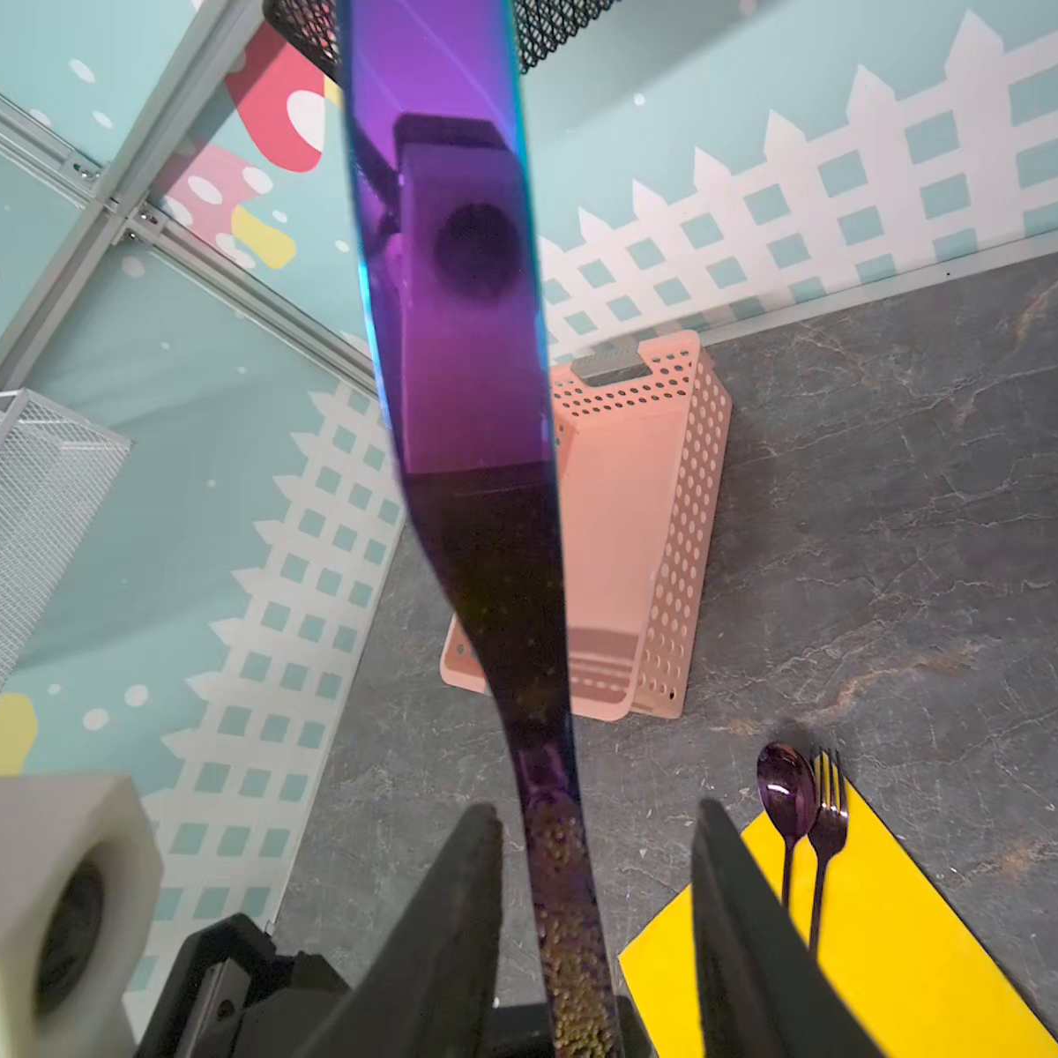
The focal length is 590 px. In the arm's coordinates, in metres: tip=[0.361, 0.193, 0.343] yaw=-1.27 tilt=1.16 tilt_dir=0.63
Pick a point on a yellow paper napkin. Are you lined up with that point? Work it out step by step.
Yellow paper napkin: pixel (913, 975)
Spot straight below the gripper: (589, 844)
Offset right in the image ≈ -0.031 m (measured in the arm's xy plane; from this camera angle, the point appears right of the landing spot)
Offset up in the image ≈ -0.032 m
Image right, in the arm's axes = (cos(yaw), sin(yaw)) = (cos(-1.27), sin(-1.27)) = (0.296, -0.955)
Image up, in the arm's axes = (-sin(yaw), cos(yaw)) = (0.955, 0.296)
Move = offset right × image right + offset up × image up = -0.031 × (0.296, -0.955) + (-0.032) × (0.955, 0.296) = (-0.040, 0.020) m
Target = tip + move = (0.361, 0.193) + (-0.040, 0.020) = (0.321, 0.213) m
Distance to move = √((-0.040)² + 0.020²) = 0.045 m
Lined up (within 0.02 m)? 0.045 ≥ 0.02, so no
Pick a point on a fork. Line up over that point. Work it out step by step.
Fork: pixel (825, 835)
Spot straight below the gripper: (589, 844)
Offset right in the image ≈ -0.062 m (measured in the arm's xy plane; from this camera angle, the point appears right of the landing spot)
Offset up in the image ≈ 0.032 m
Image right, in the arm's axes = (cos(yaw), sin(yaw)) = (cos(-1.27), sin(-1.27)) = (0.296, -0.955)
Image up, in the arm's axes = (-sin(yaw), cos(yaw)) = (0.955, 0.296)
Move = offset right × image right + offset up × image up = -0.062 × (0.296, -0.955) + 0.032 × (0.955, 0.296) = (0.012, 0.069) m
Target = tip + move = (0.361, 0.193) + (0.012, 0.069) = (0.373, 0.262) m
Distance to move = √(0.012² + 0.069²) = 0.070 m
Lined up already (within 0.02 m)? 0.070 ≥ 0.02, so no
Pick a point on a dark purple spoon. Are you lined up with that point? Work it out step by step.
Dark purple spoon: pixel (784, 769)
Spot straight below the gripper: (589, 844)
Offset right in the image ≈ -0.075 m (measured in the arm's xy plane; from this camera angle, the point appears right of the landing spot)
Offset up in the image ≈ 0.066 m
Image right, in the arm's axes = (cos(yaw), sin(yaw)) = (cos(-1.27), sin(-1.27)) = (0.296, -0.955)
Image up, in the arm's axes = (-sin(yaw), cos(yaw)) = (0.955, 0.296)
Move = offset right × image right + offset up × image up = -0.075 × (0.296, -0.955) + 0.066 × (0.955, 0.296) = (0.041, 0.091) m
Target = tip + move = (0.361, 0.193) + (0.041, 0.091) = (0.402, 0.284) m
Distance to move = √(0.041² + 0.091²) = 0.100 m
Lined up (within 0.02 m)? 0.100 ≥ 0.02, so no
